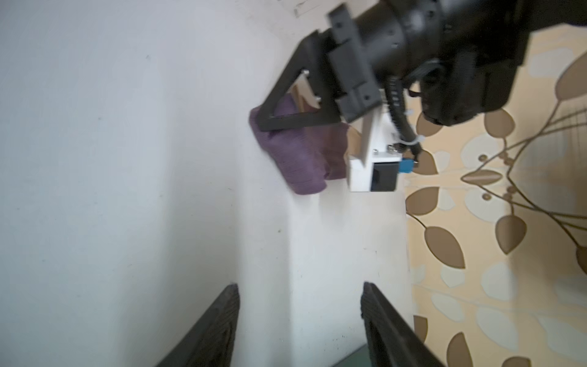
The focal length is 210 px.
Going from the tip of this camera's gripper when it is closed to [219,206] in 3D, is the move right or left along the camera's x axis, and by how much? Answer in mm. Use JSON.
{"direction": "left", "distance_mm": 69}

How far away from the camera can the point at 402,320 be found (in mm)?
71

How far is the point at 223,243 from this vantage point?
178 millimetres

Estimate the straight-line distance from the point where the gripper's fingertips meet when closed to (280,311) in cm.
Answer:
15.1

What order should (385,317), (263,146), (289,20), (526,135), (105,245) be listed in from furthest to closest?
(526,135) → (289,20) → (263,146) → (105,245) → (385,317)

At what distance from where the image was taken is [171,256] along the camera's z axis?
0.148 meters

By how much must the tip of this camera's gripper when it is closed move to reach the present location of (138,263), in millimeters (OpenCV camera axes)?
(-105, 2, 40)

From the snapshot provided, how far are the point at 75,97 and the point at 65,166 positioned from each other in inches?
1.47

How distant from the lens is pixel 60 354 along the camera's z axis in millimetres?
108

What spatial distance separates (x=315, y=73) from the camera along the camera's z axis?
16.0 centimetres

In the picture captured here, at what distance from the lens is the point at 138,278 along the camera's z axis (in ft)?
0.438

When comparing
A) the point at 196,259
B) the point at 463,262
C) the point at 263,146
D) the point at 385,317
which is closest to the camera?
the point at 385,317

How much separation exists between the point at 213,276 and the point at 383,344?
5.54 inches

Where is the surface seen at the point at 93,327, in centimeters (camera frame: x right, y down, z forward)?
(-11.9, 8.0, 11.7)

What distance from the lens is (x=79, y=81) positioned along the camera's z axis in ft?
0.393

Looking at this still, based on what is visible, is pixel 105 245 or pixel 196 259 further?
pixel 196 259

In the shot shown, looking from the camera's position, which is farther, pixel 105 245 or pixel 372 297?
pixel 105 245

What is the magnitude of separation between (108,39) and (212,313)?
16.7 centimetres

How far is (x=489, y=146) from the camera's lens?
0.497 metres

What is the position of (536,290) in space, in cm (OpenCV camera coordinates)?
(50.6, 22.5, 44.0)

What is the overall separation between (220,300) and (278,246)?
148 mm

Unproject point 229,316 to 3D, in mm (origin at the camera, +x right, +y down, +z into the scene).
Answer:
(-28, 51, 81)

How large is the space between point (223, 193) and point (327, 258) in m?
0.177

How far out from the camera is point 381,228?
440mm

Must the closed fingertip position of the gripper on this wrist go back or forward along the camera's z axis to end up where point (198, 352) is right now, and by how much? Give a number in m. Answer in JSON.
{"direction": "back", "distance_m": 0.036}

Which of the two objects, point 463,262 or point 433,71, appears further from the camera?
point 463,262

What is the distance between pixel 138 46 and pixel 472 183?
0.667 meters
